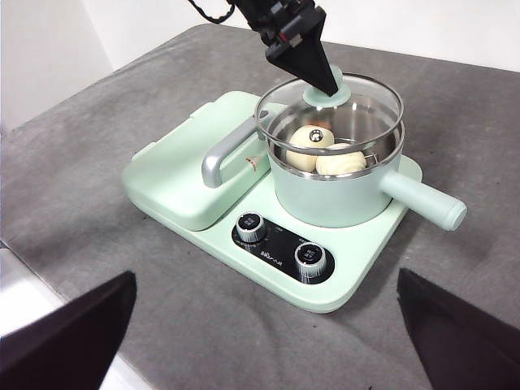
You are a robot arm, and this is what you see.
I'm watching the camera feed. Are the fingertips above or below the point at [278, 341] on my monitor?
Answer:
In the picture, the fingertips are above the point at [278, 341].
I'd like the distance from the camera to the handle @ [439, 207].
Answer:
Roughly 0.352m.
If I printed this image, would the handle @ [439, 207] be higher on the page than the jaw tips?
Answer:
Yes.
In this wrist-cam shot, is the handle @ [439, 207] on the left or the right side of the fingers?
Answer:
I'd say right.
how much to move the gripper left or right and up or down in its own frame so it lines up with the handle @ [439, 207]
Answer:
Shift 0.166m to the right and 0.068m down.
